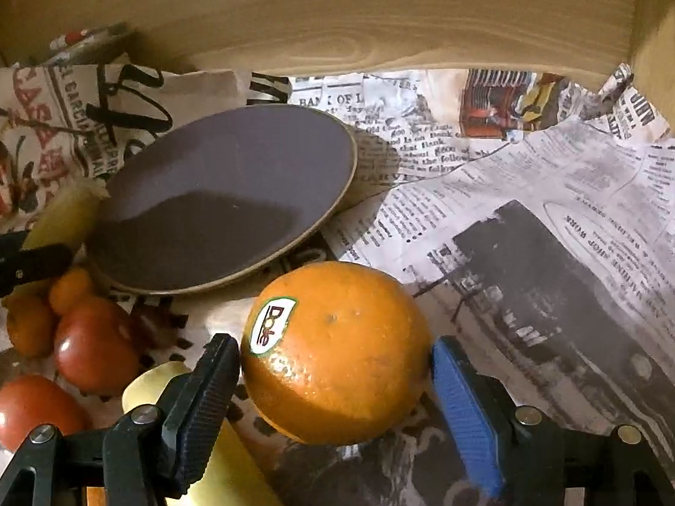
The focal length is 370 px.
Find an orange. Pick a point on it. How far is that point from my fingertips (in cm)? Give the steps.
Where the fingertips would meet: pixel (333, 354), depth ≈ 12.9 cm
Orange: pixel (336, 346), depth ≈ 10.3 cm
Forward = object depth - fingertip depth = 10.3 - 12.9 = -2.6 cm
Right of the fingertips ≈ 0.1 cm
Down from the fingertips ≈ -1.0 cm
Total distance = sqrt(forward^2 + right^2 + down^2) = sqrt((-2.6)^2 + 0.1^2 + (-1.0)^2) = 2.8 cm
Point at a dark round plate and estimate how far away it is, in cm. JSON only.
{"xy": [223, 194], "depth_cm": 23.8}
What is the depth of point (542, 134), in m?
0.258
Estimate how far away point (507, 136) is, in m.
0.261
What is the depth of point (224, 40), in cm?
31.2
